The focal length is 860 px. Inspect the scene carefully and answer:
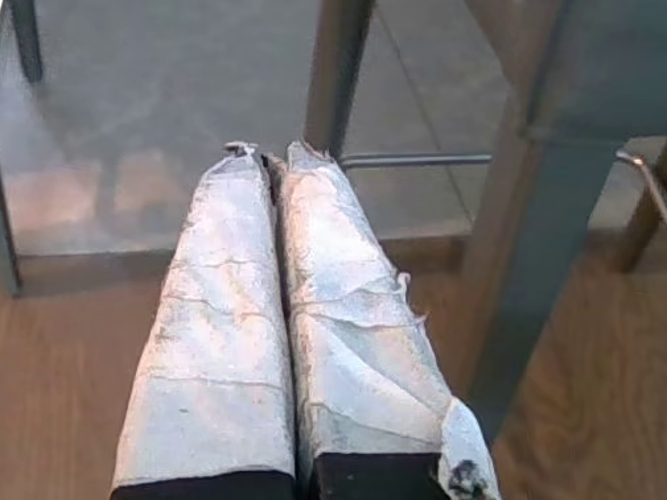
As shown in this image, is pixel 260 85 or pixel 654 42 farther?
pixel 260 85

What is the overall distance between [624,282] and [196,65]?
66.7 centimetres

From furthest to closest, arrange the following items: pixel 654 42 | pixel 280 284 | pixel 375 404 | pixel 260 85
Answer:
pixel 260 85, pixel 654 42, pixel 280 284, pixel 375 404

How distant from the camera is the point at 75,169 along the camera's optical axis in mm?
1090

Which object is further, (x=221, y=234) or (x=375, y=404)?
(x=221, y=234)

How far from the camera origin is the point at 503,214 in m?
0.405

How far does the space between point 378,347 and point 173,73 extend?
122.7 cm

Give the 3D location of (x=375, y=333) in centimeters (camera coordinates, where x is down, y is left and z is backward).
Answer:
(0.9, -0.4, -9.5)

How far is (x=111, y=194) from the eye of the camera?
106.7 cm

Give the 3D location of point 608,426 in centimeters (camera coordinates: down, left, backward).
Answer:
(18.0, -27.3, -92.9)

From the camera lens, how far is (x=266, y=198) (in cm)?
12.1

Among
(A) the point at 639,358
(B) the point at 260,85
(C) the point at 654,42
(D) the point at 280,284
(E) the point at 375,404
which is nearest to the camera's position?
(E) the point at 375,404

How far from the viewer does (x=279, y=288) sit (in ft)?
0.347

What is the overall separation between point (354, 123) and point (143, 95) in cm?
30.7

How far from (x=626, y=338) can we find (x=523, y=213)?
67.5cm

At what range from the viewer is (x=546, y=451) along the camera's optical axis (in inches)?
35.44

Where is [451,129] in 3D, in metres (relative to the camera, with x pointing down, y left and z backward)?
(-0.169, -0.159, -1.240)

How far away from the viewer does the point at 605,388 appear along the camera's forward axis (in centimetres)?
96.3

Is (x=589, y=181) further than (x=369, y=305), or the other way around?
(x=589, y=181)

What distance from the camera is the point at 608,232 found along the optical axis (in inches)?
44.71

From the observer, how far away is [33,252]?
0.983m

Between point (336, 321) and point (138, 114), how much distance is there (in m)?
1.146

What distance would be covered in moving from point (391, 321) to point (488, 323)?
353mm
